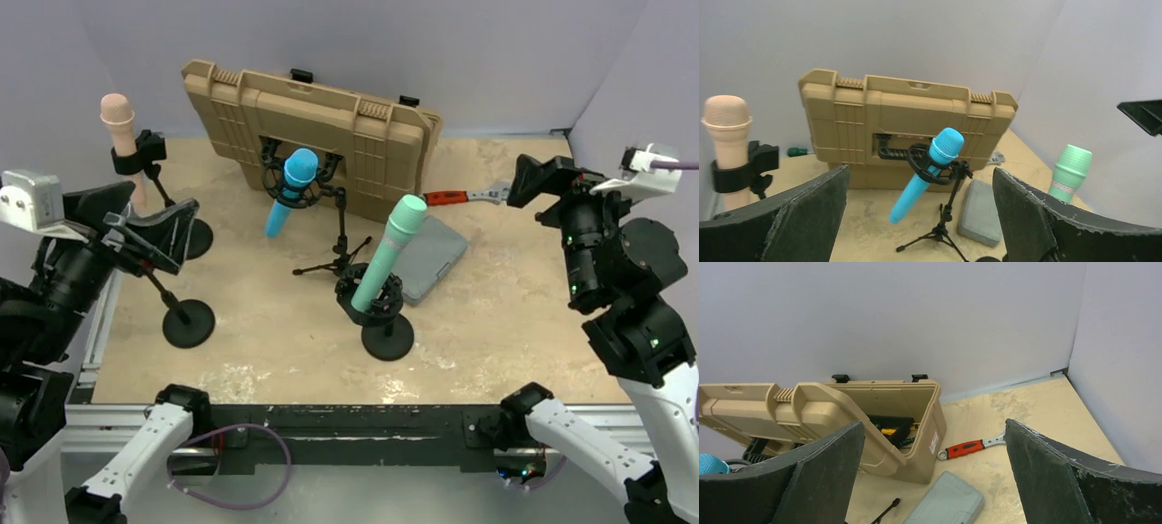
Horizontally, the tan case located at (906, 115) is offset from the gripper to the left.
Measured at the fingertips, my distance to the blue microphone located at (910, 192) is 30 cm.
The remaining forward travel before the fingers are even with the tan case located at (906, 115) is 26 cm.
